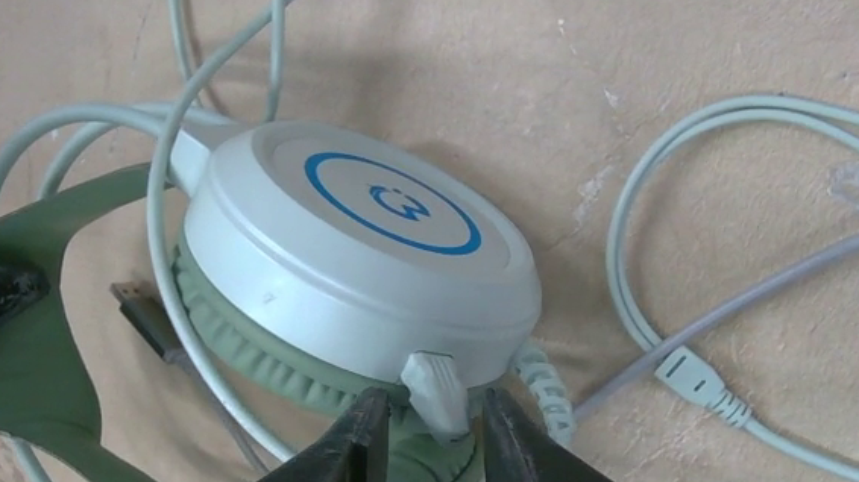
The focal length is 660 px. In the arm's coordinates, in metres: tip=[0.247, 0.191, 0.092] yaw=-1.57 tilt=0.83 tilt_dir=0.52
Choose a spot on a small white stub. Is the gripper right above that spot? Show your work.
Small white stub: pixel (436, 390)
Where the gripper would land: (434, 400)
Gap right in the picture ~ 0.003 m
Gap up in the picture ~ 0.004 m
Picture right, in the arm's axes = (cos(yaw), sin(yaw)) = (cos(-1.57), sin(-1.57)) = (0.001, -1.000)
Picture up, in the arm's axes = (-sin(yaw), cos(yaw)) = (1.000, 0.001)
Move = gap right * picture right + gap up * picture up = 0.003 * (0.001, -1.000) + 0.004 * (1.000, 0.001) = (0.004, -0.003) m
Target = tip + move = (0.247, 0.191) + (0.004, -0.003) = (0.251, 0.188) m
Length of the move = sqrt(0.004**2 + (-0.003)**2) = 0.005 m
Lined up (within 0.02 m)? 0.005 < 0.02, so yes
